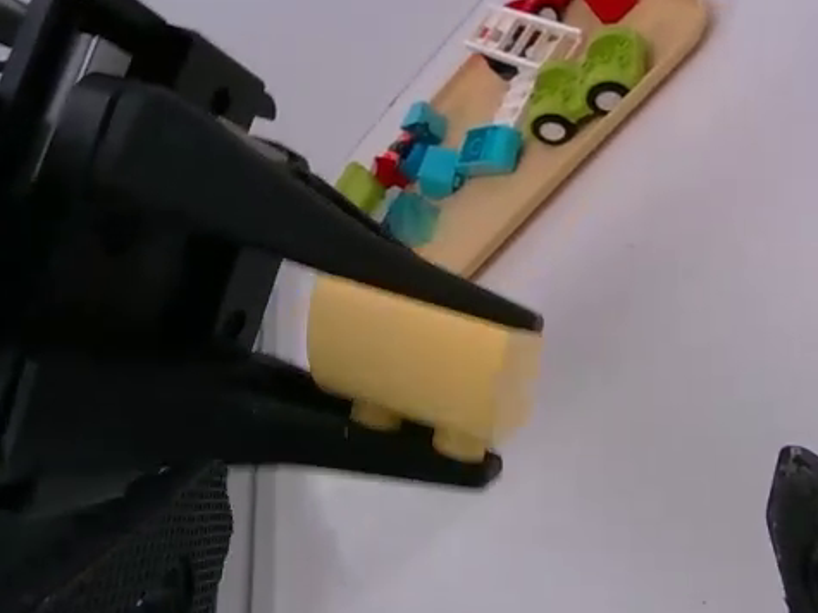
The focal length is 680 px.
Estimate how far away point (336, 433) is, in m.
0.11
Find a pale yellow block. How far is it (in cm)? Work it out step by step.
Location: (448, 371)
Edge pixels: (306, 341), (530, 405)
Apparent span = √((530 - 306)² + (405 - 341)²) = 233 px
True span ≈ 4.0 cm
Depth = focal length × true span / apparent span = 680 × 4.0 / 233 = 11.7 cm
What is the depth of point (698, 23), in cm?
42.6
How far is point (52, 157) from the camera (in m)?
0.12
